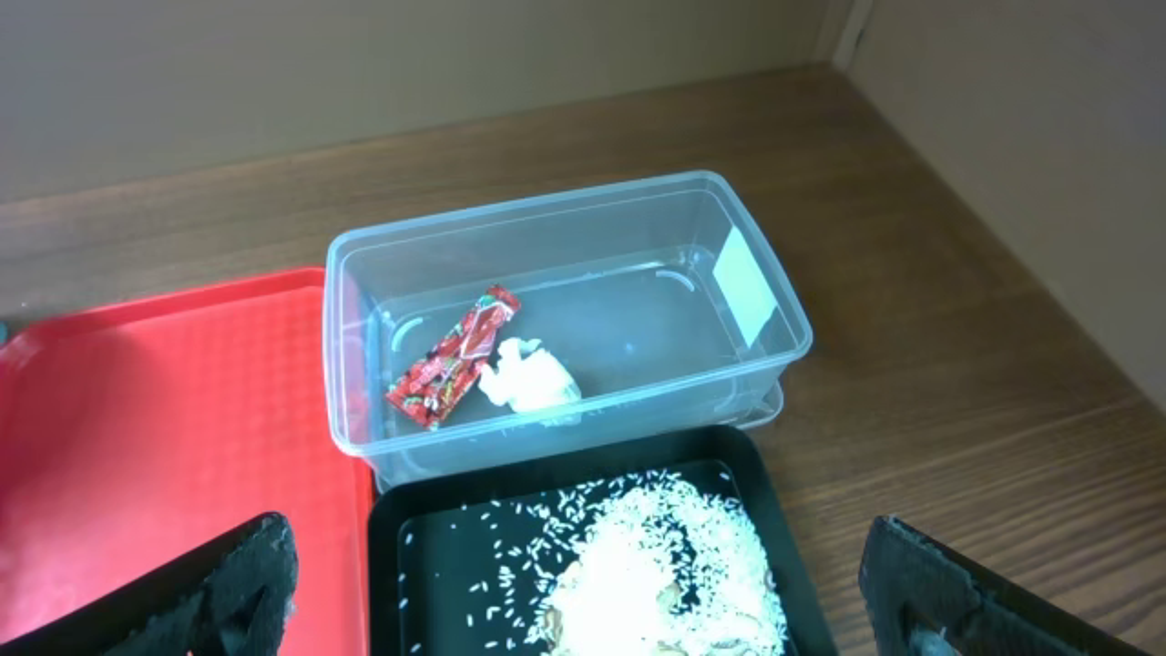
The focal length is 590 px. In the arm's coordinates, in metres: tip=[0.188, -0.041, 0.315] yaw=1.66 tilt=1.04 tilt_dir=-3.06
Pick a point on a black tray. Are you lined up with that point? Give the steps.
Black tray: pixel (438, 547)
Where the gripper would land if it went straight down: below the image
Error right in the image ≈ -0.091 m
Error up in the image ≈ 0.082 m
Image right, in the arm's axes = (cos(yaw), sin(yaw)) = (cos(1.66), sin(1.66)) = (-0.089, 0.996)
Image up, in the arm's axes = (-sin(yaw), cos(yaw)) = (-0.996, -0.089)
Move = error right * image right + error up * image up = -0.091 * (-0.089, 0.996) + 0.082 * (-0.996, -0.089) = (-0.074, -0.098) m
New position = tip + move = (0.188, -0.041) + (-0.074, -0.098) = (0.114, -0.139) m
Distance to move = sqrt((-0.074)^2 + (-0.098)^2) = 0.123 m
Lined up (within 0.02 m)? 0.123 >= 0.02, so no
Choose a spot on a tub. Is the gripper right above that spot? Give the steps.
Tub: pixel (766, 292)
Where the gripper would land if it went straight down: below the image
Error right in the image ≈ 0.140 m
Error up in the image ≈ 0.244 m
Image right, in the arm's axes = (cos(yaw), sin(yaw)) = (cos(1.66), sin(1.66)) = (-0.089, 0.996)
Image up, in the arm's axes = (-sin(yaw), cos(yaw)) = (-0.996, -0.089)
Move = error right * image right + error up * image up = 0.140 * (-0.089, 0.996) + 0.244 * (-0.996, -0.089) = (-0.255, 0.118) m
New position = tip + move = (0.188, -0.041) + (-0.255, 0.118) = (-0.067, 0.077) m
Distance to move = sqrt((-0.255)^2 + 0.118^2) = 0.281 m
Lined up (within 0.02 m)? 0.281 >= 0.02, so no
